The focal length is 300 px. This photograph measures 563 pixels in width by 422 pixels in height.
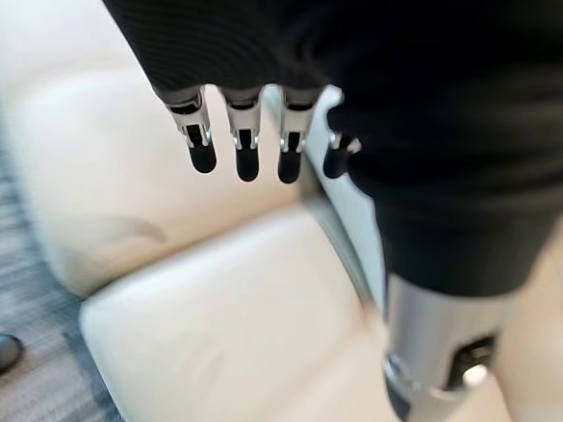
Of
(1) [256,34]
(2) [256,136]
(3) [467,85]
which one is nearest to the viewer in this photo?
(3) [467,85]

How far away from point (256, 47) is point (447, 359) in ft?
0.276

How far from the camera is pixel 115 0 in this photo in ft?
0.219

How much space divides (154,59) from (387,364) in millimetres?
101

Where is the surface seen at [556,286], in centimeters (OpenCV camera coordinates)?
(51.3, 14.2, 53.8)

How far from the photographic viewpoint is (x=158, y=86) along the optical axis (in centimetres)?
10.0

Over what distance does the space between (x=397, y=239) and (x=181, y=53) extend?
0.070 meters

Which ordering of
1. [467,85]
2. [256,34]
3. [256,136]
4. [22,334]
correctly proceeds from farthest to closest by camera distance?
[22,334]
[256,136]
[256,34]
[467,85]

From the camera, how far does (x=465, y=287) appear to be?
0.186 ft

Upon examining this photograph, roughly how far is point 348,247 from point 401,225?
0.383 meters

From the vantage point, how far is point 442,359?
6.4 centimetres

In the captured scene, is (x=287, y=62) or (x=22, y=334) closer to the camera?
(x=287, y=62)

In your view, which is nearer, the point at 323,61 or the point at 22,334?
the point at 323,61

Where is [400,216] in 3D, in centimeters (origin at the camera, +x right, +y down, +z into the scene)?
(2.4, 0.1, 5.9)

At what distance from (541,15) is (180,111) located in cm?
12.7

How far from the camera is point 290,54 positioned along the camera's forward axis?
6.9 centimetres

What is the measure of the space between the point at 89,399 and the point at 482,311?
2.254ft

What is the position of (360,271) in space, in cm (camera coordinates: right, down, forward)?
(11.5, 8.9, 43.3)

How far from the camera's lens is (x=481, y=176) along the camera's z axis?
4.9 cm

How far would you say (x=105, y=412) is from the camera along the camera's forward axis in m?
0.541

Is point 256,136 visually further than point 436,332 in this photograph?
Yes

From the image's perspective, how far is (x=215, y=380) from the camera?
28.8 cm

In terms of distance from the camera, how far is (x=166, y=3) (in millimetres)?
65
